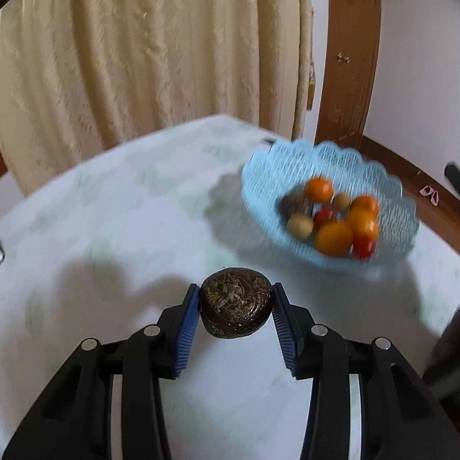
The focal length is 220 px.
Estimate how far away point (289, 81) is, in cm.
73.1
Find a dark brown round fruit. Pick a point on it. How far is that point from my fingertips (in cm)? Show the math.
Where the fingertips would meet: at (235, 290), depth ≈ 13.1 cm
Dark brown round fruit: at (234, 308), depth ≈ 10.3 cm
Ahead = object depth − fingertip depth = 10.3 − 13.1 = -2.8 cm
Right of the fingertips ≈ 0.0 cm
Down from the fingertips ≈ 0.2 cm
Distance = √(ahead² + right² + down²) = √((-2.8)² + 0.0² + 0.2²) = 2.8 cm
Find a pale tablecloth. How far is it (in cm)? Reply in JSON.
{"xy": [114, 219], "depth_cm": 26.9}
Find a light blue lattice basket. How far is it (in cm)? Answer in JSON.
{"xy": [390, 191], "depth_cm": 23.6}
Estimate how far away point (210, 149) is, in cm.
38.7
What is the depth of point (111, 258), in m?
0.227
